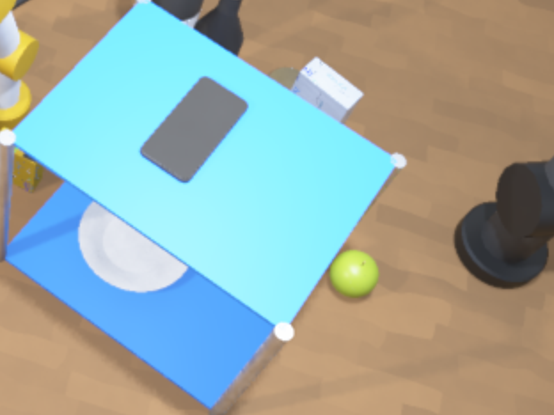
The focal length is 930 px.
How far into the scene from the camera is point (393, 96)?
1.638m

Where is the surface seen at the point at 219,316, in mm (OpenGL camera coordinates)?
(-85, -156, -1342)

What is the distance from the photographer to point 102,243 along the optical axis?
52.61 inches

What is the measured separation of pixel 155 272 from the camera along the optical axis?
1.337m

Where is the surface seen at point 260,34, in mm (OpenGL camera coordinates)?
(-33, 300, -1624)

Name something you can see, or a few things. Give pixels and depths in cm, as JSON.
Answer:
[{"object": "phone", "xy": [194, 128], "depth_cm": 109.2}]

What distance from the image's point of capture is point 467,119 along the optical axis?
5.439ft

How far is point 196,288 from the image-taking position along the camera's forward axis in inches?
53.24

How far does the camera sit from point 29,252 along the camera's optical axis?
1.301 m

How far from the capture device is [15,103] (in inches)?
54.18

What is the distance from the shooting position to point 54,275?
129.6cm
